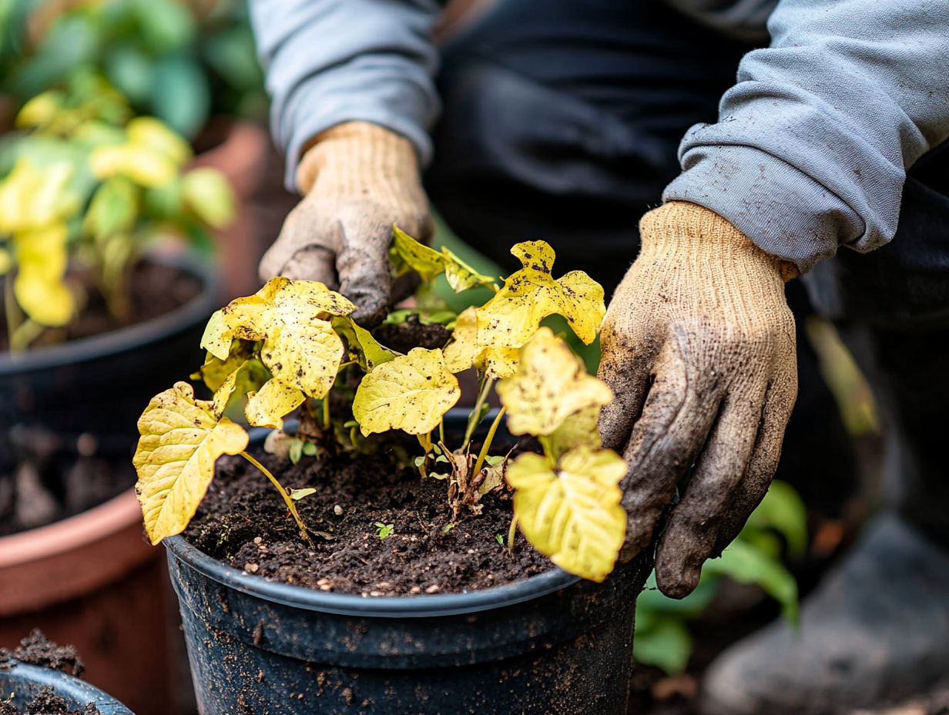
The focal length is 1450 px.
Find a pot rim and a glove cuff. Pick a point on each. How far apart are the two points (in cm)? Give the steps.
Pot rim: pixel (370, 603), depth ≈ 67.7 cm
Glove cuff: pixel (702, 236), depth ≈ 79.6 cm
Offset across the image ≈ 25.2 cm
Depth offset = 79.6 - 67.7 = 11.9 cm
Total distance = sqrt(offset across the image^2 + depth offset^2) = sqrt(25.2^2 + 11.9^2) = 27.9 cm
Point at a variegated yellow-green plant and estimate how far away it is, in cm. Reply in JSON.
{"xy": [408, 399], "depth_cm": 73.9}
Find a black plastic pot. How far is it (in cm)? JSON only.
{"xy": [407, 642], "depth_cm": 68.7}
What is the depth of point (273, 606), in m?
0.698
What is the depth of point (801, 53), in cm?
78.1
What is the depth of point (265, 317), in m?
0.735
